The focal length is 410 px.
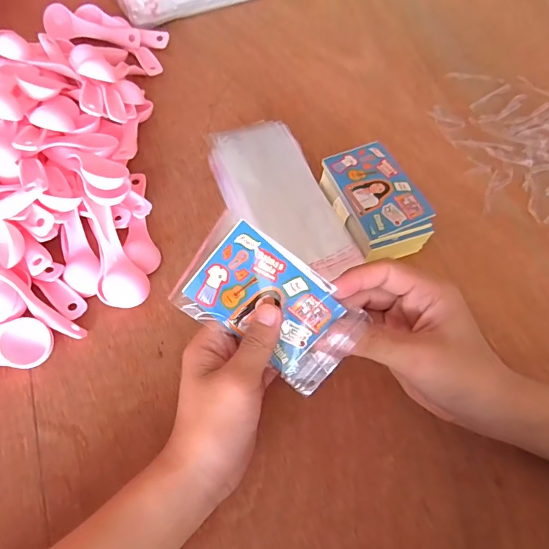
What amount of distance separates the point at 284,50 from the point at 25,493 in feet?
1.757

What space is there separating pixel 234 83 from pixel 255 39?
92 mm

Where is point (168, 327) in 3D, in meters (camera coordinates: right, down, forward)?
(-0.087, 0.044, 0.325)

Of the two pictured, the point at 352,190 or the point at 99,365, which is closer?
the point at 99,365

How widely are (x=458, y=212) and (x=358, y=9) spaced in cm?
34.3

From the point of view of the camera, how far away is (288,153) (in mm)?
419

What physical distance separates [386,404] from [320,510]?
0.094 metres

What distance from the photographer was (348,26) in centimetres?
57.8

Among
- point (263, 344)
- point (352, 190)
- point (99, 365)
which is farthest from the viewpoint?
point (352, 190)

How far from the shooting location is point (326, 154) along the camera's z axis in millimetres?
452

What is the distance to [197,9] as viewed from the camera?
53.9 cm

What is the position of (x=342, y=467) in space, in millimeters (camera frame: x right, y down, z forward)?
(48, 141, 294)

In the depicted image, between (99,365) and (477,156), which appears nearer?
(99,365)

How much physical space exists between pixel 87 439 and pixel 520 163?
0.500 m

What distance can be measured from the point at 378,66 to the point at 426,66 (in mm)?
63

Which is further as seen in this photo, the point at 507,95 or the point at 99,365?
the point at 507,95

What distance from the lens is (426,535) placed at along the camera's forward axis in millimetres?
280

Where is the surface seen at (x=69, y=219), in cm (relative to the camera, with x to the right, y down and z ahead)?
(-17.7, -4.6, 34.2)

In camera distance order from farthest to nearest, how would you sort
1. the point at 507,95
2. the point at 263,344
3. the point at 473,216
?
the point at 507,95 > the point at 473,216 > the point at 263,344

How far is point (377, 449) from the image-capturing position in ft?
0.997

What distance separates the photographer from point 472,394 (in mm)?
253

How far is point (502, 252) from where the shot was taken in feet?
1.364

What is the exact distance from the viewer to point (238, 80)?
49.5cm
